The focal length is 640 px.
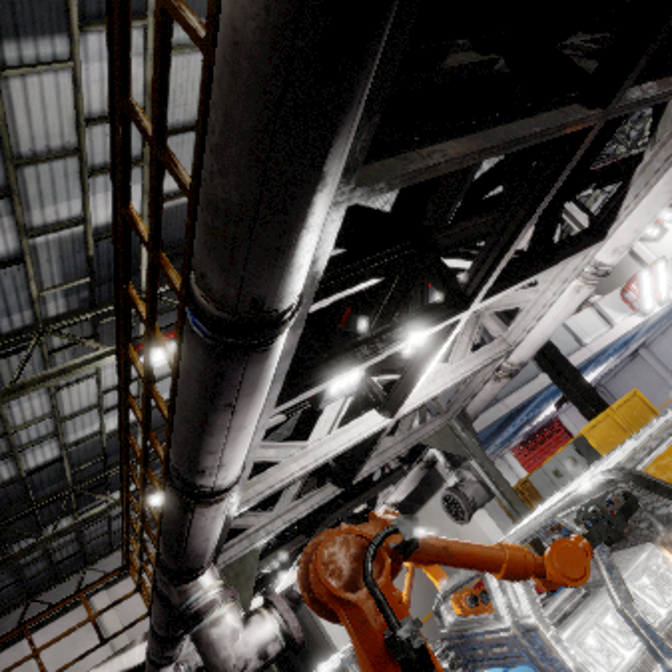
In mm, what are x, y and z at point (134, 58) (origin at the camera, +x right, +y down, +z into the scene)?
(-2636, -3672, 8364)

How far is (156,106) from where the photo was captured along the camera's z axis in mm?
3718

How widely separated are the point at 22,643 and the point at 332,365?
2251 cm

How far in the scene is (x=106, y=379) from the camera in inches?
570

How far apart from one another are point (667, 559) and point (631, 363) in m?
29.6

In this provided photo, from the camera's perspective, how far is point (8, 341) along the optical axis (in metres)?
11.2

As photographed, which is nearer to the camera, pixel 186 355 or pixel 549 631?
pixel 186 355

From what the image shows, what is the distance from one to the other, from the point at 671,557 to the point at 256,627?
3814 millimetres

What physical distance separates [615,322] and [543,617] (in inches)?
696

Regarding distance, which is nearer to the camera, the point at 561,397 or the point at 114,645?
the point at 114,645

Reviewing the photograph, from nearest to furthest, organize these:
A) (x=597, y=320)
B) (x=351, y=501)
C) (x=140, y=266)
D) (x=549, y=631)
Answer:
(x=549, y=631)
(x=351, y=501)
(x=140, y=266)
(x=597, y=320)

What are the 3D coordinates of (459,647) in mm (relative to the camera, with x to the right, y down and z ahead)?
(1083, 2668, 5617)

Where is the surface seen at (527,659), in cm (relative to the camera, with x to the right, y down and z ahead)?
(144, 240, 483)

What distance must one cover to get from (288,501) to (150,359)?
10.0 ft

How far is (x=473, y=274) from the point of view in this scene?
16.5 ft

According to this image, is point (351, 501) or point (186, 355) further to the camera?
point (351, 501)

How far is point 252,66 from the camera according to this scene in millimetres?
1785

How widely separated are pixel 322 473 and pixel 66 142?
18.8 ft

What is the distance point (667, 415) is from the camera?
446 cm

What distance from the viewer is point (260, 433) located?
4.49m

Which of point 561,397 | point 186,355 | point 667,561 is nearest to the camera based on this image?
point 186,355

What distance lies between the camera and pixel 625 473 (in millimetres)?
3758

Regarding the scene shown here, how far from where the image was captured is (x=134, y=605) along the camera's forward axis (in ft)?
77.1
